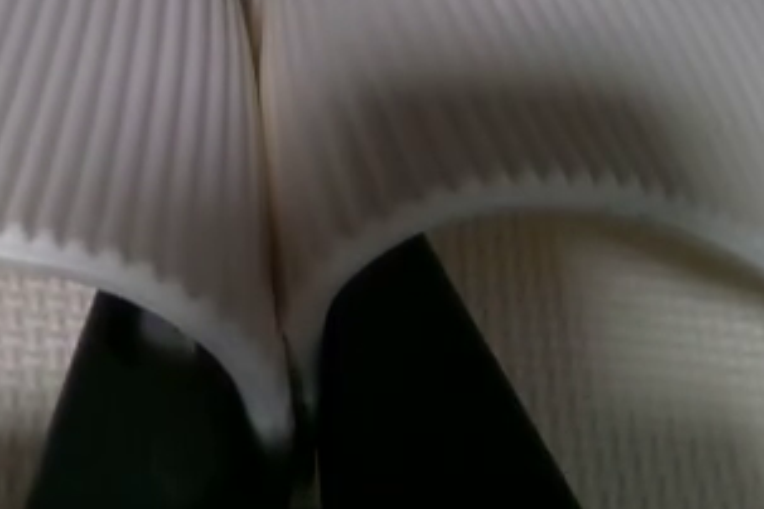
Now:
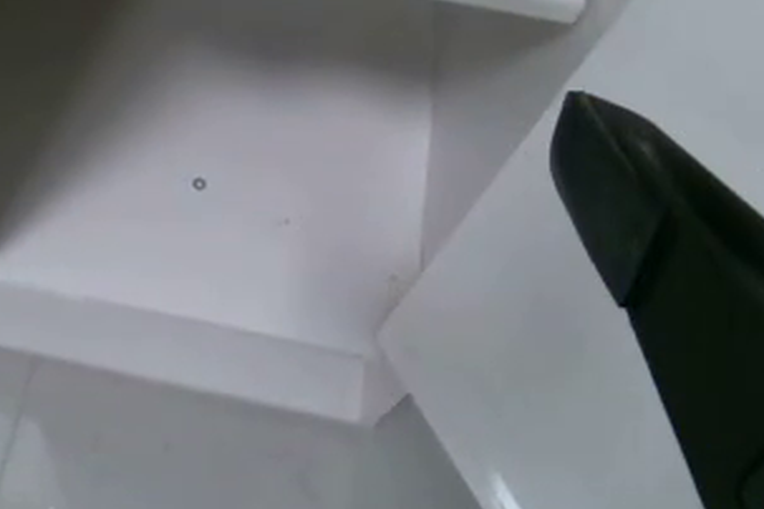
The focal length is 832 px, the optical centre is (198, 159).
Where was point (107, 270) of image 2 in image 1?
out of view
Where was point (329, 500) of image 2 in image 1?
out of view
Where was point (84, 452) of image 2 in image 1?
out of view
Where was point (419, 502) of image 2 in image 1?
out of view
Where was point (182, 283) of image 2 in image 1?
out of view
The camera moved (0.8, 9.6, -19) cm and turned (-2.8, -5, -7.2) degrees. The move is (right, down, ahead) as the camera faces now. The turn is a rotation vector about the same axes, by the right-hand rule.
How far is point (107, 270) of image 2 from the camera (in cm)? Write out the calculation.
Match in image 1: out of view, so can't triangulate
Depth by eye ≈ 46.7 cm
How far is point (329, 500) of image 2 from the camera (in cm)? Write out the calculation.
Match in image 1: out of view, so can't triangulate
Depth by eye ≈ 53.6 cm
